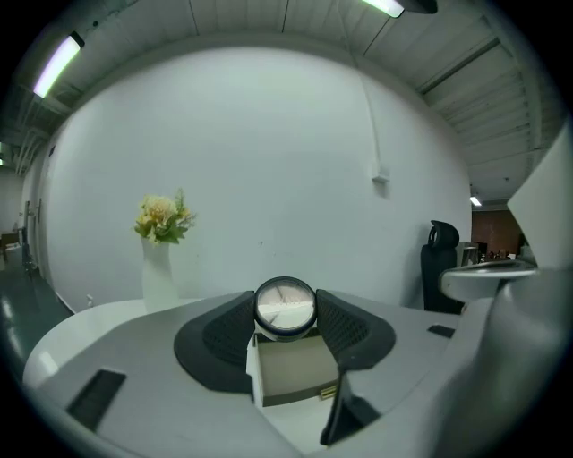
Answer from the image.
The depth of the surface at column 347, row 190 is 21.4 inches.
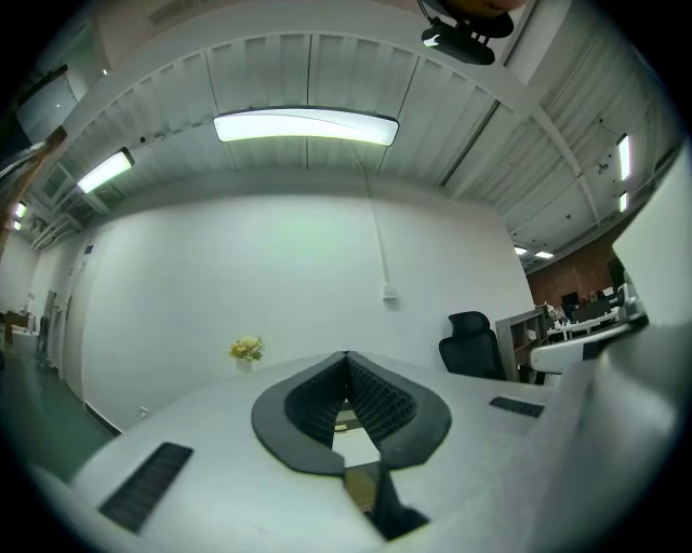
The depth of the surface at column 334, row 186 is 54.3 inches.
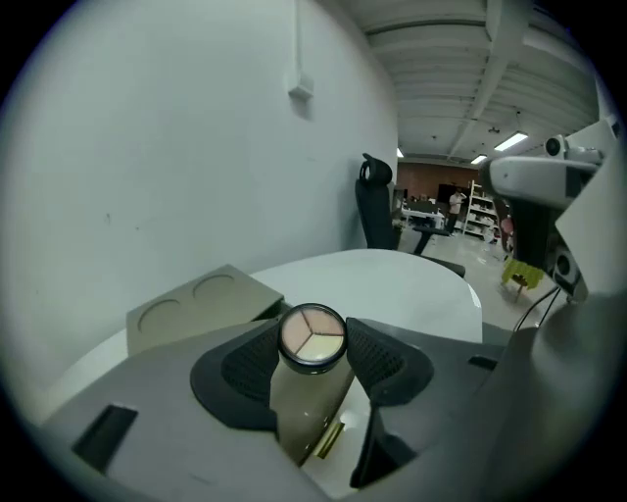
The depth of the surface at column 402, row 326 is 8.6 inches.
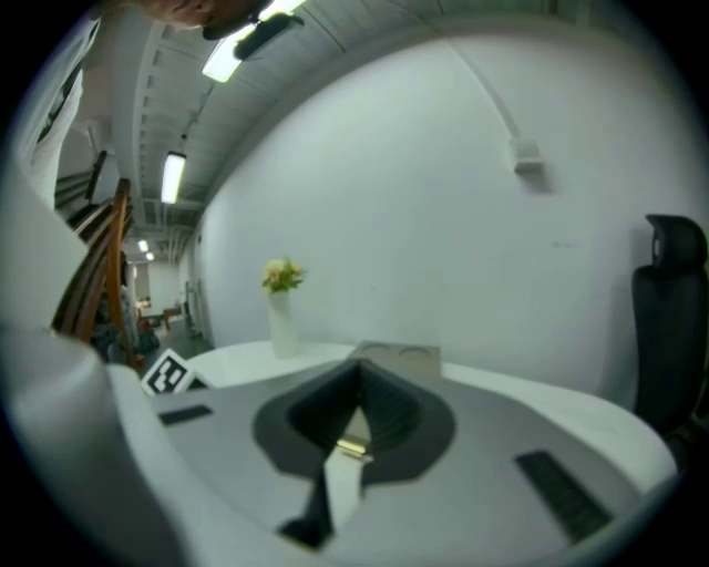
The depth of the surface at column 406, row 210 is 19.9 inches.
